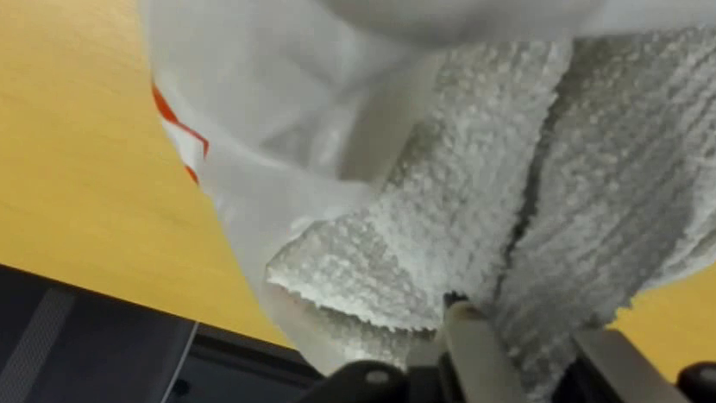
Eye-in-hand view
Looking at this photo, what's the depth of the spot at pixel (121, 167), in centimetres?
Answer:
around 51.6 cm
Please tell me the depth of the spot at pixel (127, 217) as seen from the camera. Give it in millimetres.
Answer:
around 556 mm
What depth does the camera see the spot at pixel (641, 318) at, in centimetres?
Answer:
around 58.7 cm
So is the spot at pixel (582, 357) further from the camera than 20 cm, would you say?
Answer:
nope
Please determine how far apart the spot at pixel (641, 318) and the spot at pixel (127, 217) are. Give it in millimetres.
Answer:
around 480 mm
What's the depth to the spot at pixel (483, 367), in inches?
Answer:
around 4.4 in
